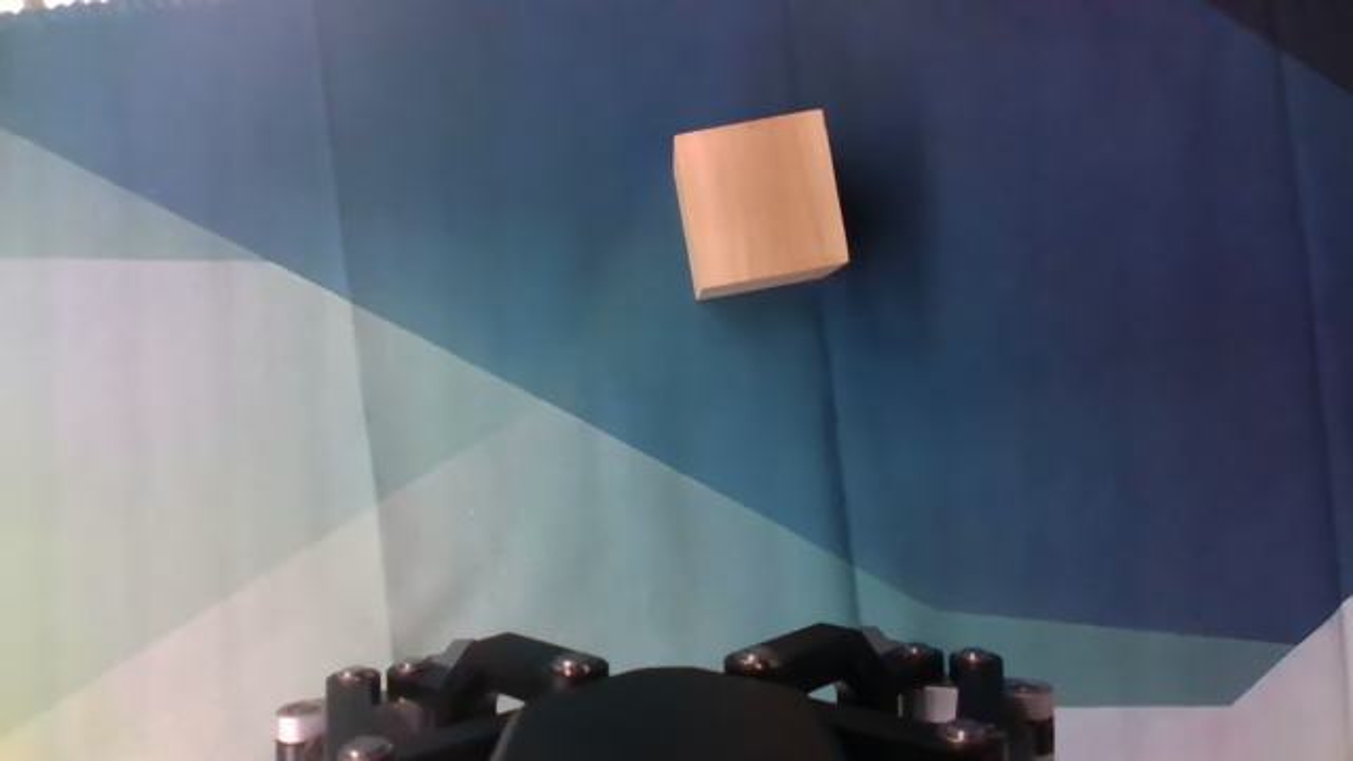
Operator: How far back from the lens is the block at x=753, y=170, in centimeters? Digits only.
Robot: 37.3
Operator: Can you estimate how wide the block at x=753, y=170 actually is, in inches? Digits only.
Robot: 2.4
